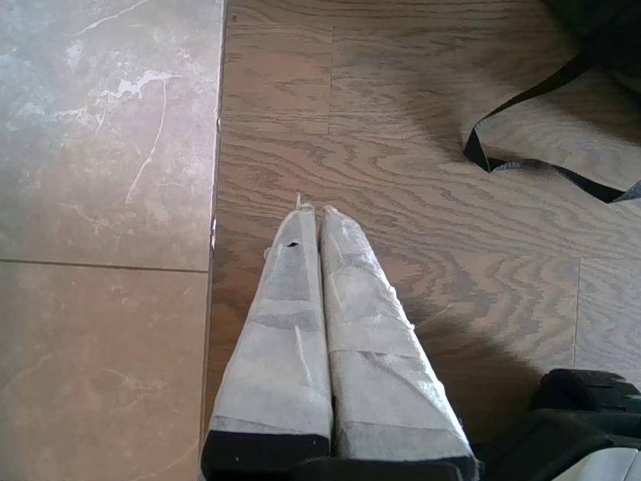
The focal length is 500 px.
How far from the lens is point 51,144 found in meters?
0.550

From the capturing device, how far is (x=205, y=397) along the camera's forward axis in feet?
1.854

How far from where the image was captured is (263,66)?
57.8 cm

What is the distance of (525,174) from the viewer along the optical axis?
1.993ft

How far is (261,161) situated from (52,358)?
0.340m

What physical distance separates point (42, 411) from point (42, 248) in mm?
193

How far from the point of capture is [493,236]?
60.3 cm

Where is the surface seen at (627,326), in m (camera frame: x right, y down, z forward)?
(0.363, 0.102, 0.618)

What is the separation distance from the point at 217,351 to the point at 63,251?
21.6cm

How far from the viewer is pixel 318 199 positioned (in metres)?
0.581

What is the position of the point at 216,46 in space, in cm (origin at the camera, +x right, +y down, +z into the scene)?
(-12.3, -22.7, 57.3)

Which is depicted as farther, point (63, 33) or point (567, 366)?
point (567, 366)

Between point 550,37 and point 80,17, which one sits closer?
point 80,17

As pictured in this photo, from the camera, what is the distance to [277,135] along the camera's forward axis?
579 millimetres

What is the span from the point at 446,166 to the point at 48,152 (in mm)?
469

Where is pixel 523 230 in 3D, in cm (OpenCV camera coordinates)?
(23.8, -1.1, 60.7)

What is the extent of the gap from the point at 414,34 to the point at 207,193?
307 mm

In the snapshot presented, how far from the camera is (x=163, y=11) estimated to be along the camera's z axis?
56.7 centimetres

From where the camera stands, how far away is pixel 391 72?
1.946 feet

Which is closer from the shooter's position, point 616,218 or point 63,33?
point 63,33

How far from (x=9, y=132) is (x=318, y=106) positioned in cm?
36.5
